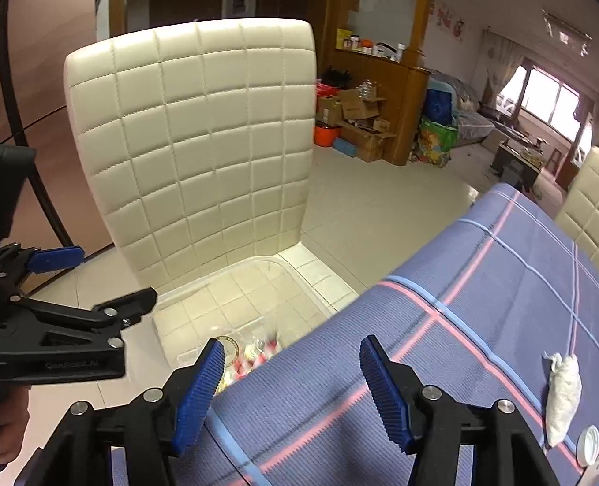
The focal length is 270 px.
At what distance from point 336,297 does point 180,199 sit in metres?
0.367

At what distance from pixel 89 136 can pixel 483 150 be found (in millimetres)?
4316

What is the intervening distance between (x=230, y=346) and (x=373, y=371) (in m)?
0.368

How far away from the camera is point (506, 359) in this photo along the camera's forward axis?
0.499 ft

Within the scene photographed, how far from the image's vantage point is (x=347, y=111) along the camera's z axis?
1.974 m

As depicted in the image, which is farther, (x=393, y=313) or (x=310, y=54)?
(x=310, y=54)

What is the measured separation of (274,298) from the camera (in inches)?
18.09

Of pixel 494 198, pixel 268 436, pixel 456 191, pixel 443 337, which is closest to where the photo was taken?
pixel 268 436

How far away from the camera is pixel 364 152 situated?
81.60 inches

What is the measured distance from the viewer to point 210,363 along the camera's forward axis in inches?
3.76

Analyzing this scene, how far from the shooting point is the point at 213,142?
382 mm

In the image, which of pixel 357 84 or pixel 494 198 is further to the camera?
pixel 357 84

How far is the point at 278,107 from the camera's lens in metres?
0.408

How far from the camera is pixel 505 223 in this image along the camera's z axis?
294 millimetres

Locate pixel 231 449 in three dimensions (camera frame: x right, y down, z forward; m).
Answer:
(-0.035, 0.105, 0.107)

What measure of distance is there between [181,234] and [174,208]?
0.183 feet

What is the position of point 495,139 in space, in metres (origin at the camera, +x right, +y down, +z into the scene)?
(3.049, -1.708, 3.204)
